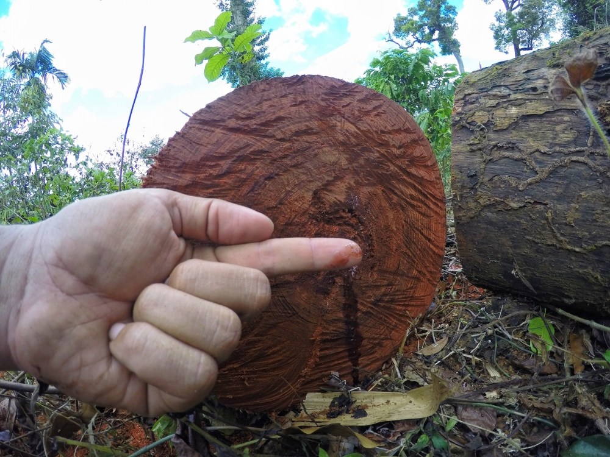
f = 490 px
the fallen log at pixel x=319, y=195 width:
456 millimeters
the fallen log at pixel x=319, y=195 / the dry fallen leaf at pixel x=371, y=406 distance:
315 millimeters
camera depth of the fallen log at pixel x=319, y=195:
716 millimeters
the dry fallen leaf at pixel x=371, y=406 distance from viewpoint:
721 millimeters
